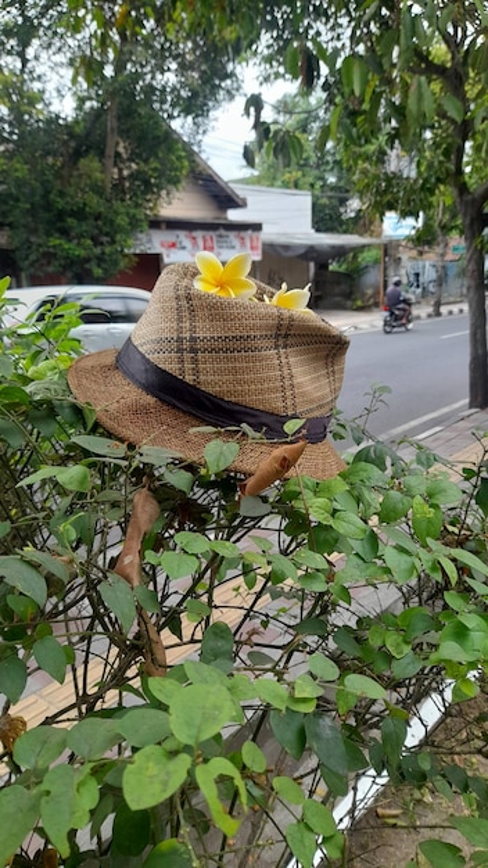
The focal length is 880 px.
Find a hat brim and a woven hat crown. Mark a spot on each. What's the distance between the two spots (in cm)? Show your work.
Hat brim: pixel (171, 422), depth ≈ 78.1 cm
Woven hat crown: pixel (243, 348), depth ≈ 78.5 cm
Difference in the image plane ≈ 9.2 cm
Depth difference = 78.5 - 78.1 = 0.4 cm
Distance = √(difference in the image plane² + depth difference²) = √(9.2² + 0.4²) = 9.2 cm
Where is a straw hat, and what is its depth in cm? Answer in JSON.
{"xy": [218, 376], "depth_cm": 78.2}
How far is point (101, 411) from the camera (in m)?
0.775
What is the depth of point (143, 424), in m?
0.779
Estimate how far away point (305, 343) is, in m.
0.829
